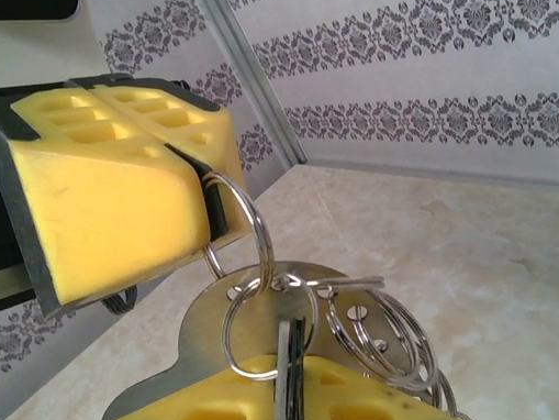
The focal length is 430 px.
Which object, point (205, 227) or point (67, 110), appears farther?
point (67, 110)

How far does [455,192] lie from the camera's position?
1.876ft

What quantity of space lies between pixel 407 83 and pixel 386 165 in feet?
0.560

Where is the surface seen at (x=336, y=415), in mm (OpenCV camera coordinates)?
(9, 33, 69)

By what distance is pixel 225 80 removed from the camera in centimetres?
81.9

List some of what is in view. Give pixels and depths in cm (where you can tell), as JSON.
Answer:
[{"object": "flat metal plate", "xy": [182, 333]}, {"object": "key", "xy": [289, 399], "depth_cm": 6.6}, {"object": "keyring", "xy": [254, 223]}]

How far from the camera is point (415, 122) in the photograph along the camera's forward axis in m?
0.633

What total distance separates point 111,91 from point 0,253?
0.060 meters

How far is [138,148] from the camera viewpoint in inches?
3.39

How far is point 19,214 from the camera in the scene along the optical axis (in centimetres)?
9.4

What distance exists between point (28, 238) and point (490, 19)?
1.676 ft

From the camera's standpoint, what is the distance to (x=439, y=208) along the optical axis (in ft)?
1.846

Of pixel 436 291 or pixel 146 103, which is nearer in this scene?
pixel 146 103

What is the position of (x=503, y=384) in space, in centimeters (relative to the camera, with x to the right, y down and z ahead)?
(18.5, 14.3, 34.7)

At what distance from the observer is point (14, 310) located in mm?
671

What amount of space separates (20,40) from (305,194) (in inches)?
25.08

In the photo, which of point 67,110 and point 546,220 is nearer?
point 67,110

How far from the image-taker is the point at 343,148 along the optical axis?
2.628 ft
